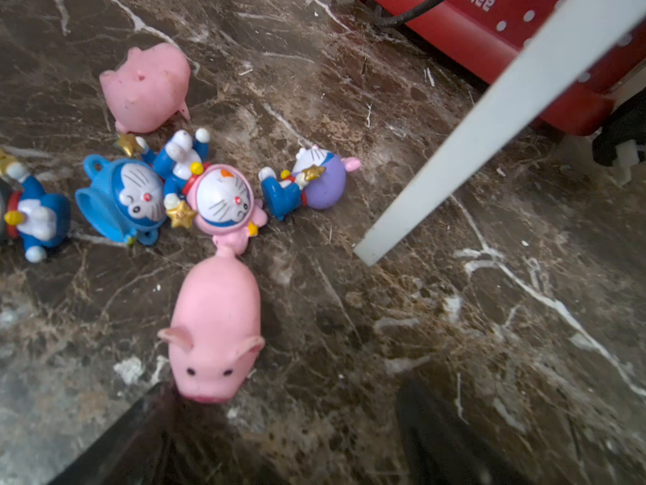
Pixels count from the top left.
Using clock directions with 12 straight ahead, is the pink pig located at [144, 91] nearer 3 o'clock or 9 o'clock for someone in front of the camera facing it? 3 o'clock.
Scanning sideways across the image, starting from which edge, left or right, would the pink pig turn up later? Right.
